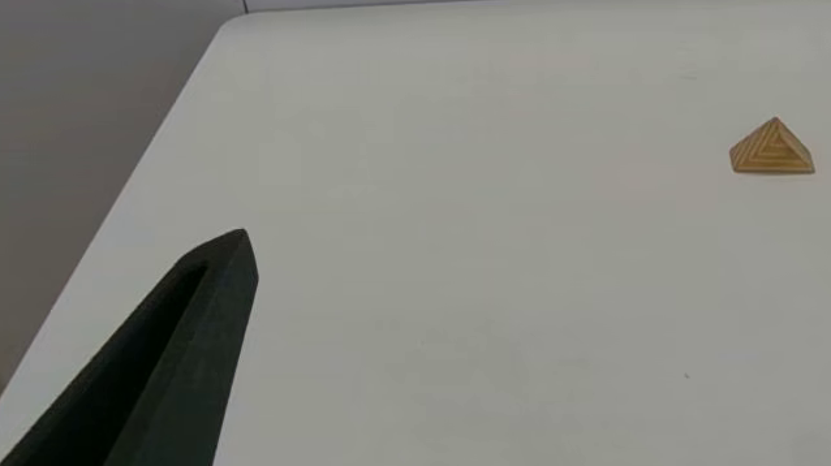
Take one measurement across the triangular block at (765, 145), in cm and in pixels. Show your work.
Physical span ≈ 3.9 cm
Edge pixels: (735, 145), (802, 145)
Apparent span = 802 − 735 = 67 px
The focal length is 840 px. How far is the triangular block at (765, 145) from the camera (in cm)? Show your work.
Distance from the camera = focal length × physical span / apparent span = 840 × 3.9 / 67 = 48.9 cm
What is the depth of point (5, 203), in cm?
85.1
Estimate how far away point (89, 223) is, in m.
0.869
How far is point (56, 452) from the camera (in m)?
0.083
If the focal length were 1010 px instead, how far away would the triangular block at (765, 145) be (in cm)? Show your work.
Distance from the camera = focal length × physical span / apparent span = 1010 × 3.9 / 67 = 58.8 cm
